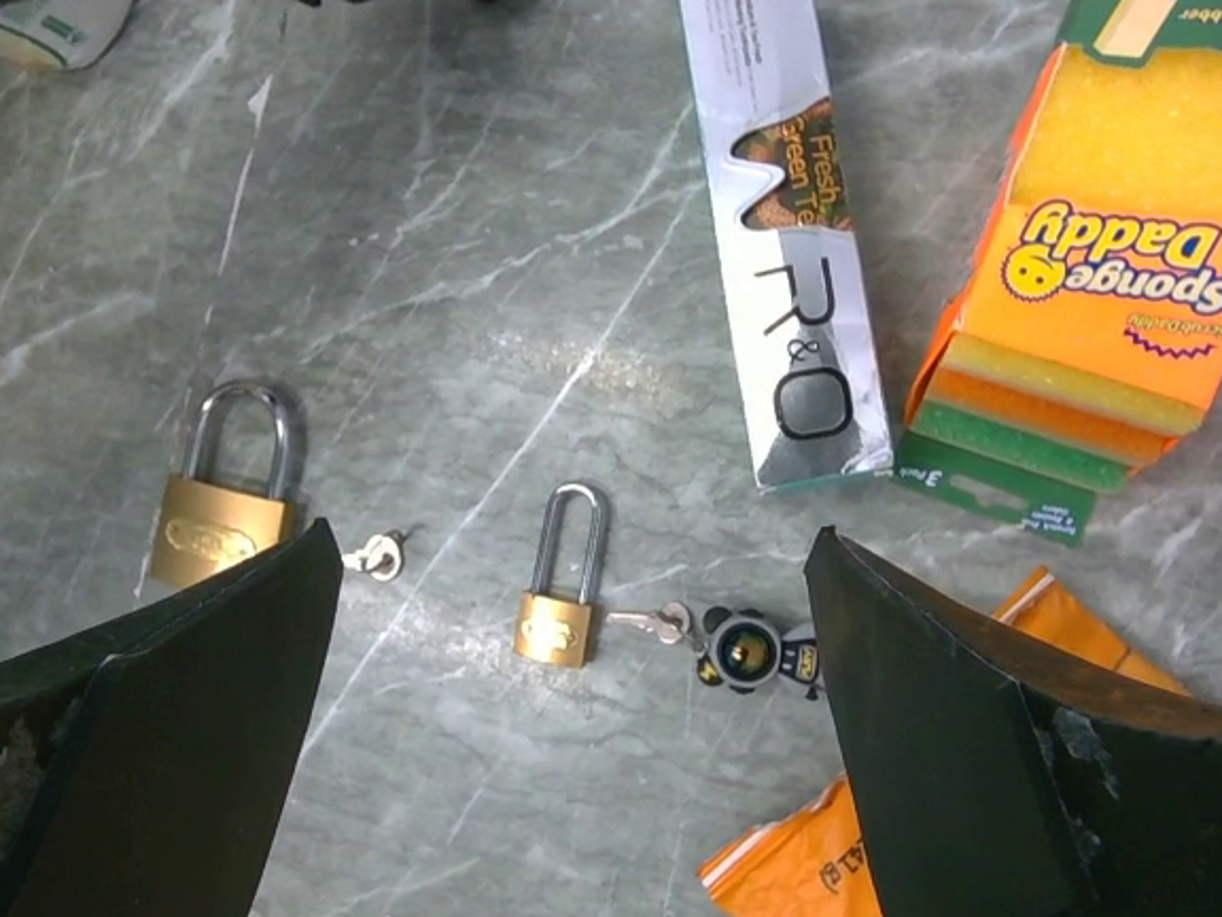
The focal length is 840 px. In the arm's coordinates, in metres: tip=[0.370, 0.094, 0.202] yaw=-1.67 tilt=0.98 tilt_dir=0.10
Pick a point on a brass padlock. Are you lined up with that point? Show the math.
Brass padlock: pixel (213, 527)
Spot straight below the gripper: (727, 530)
Error right in the picture: about -0.230 m
Error up in the picture: about -0.001 m
Picture right, in the arm's axes = (cos(yaw), sin(yaw)) = (cos(-1.67), sin(-1.67)) = (-0.099, -0.995)
Picture up, in the arm's axes = (-sin(yaw), cos(yaw)) = (0.995, -0.099)
Move = error right * picture right + error up * picture up = -0.230 * (-0.099, -0.995) + (-0.001) * (0.995, -0.099) = (0.022, 0.229) m
Target = tip + move = (0.370, 0.094) + (0.022, 0.229) = (0.392, 0.323) m
Distance to move = sqrt(0.022^2 + 0.229^2) = 0.230 m
Lined up (within 0.02 m)? 0.230 >= 0.02, so no
